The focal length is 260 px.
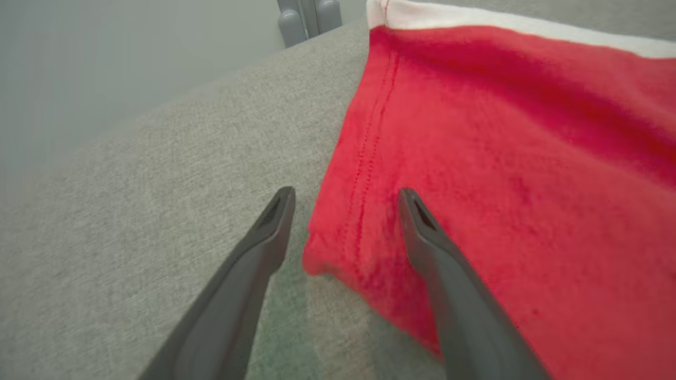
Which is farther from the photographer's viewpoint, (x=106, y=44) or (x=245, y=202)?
(x=106, y=44)

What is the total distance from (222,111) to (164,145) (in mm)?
40

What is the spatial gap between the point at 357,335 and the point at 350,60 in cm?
15.6

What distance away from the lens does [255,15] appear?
40.7 centimetres

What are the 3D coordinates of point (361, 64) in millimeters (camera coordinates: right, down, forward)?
(15, -76, 164)

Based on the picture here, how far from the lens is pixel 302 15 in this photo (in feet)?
1.45

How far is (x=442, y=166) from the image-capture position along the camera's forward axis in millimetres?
113

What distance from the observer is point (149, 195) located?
13.6cm

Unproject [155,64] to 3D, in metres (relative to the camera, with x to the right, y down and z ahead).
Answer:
(-0.288, -0.186, 0.396)

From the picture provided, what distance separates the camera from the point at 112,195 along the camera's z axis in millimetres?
140

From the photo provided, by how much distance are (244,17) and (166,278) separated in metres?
0.43

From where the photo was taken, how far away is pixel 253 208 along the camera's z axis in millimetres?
125

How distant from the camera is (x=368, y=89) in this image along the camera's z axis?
0.15 meters

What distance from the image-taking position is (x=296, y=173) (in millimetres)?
132

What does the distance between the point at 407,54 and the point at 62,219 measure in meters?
0.22

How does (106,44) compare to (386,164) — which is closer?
(386,164)

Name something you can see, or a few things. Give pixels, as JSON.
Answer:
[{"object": "shorts", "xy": [502, 174]}]

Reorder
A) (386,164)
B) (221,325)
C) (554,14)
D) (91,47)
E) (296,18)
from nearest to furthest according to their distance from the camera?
(221,325), (386,164), (554,14), (91,47), (296,18)
